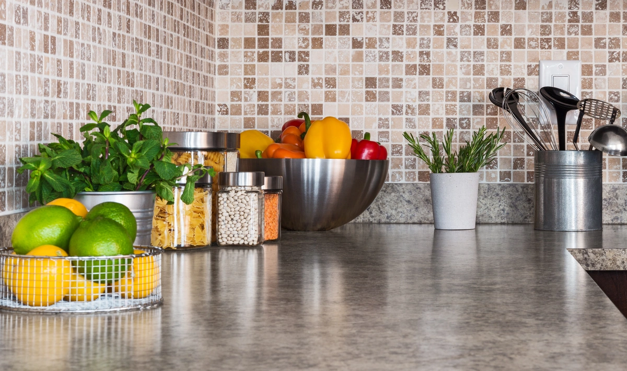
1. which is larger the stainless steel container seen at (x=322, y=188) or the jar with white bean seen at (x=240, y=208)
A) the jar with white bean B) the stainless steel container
B) the stainless steel container
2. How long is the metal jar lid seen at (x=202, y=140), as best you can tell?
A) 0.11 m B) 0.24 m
A) 0.11 m
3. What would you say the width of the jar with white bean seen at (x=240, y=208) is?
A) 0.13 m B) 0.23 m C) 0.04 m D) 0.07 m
D) 0.07 m
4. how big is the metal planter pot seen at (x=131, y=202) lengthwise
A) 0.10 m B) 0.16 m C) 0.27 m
A) 0.10 m
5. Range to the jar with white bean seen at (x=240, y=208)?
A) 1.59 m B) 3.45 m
A) 1.59 m
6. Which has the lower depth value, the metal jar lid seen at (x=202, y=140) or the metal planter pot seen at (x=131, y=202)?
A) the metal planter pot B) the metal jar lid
A) the metal planter pot
